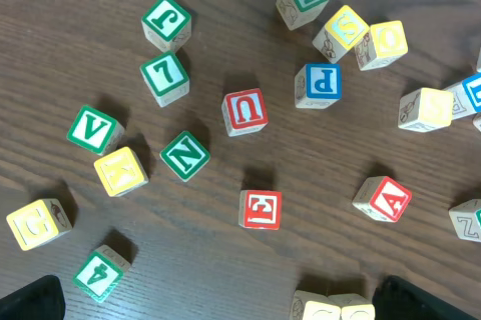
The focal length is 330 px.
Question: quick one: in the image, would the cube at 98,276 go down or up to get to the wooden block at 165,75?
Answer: up

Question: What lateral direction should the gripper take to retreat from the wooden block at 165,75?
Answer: right

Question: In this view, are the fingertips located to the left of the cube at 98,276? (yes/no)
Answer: no

